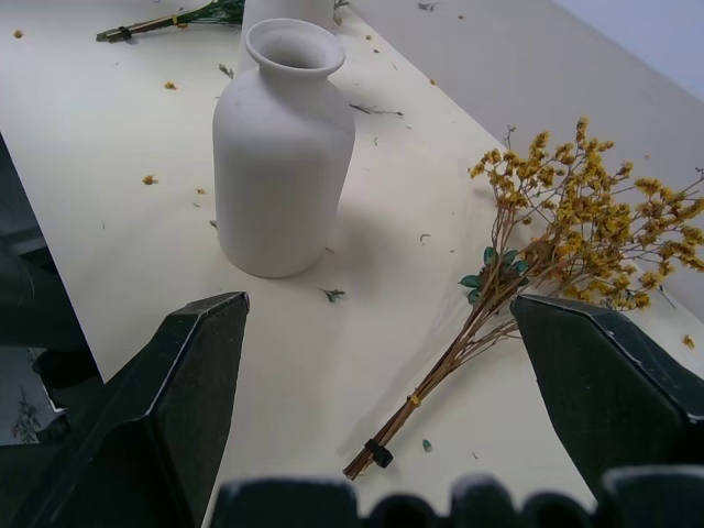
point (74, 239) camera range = 28 centimetres.
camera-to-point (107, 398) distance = 6 centimetres.
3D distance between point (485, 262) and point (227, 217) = 22 centimetres.
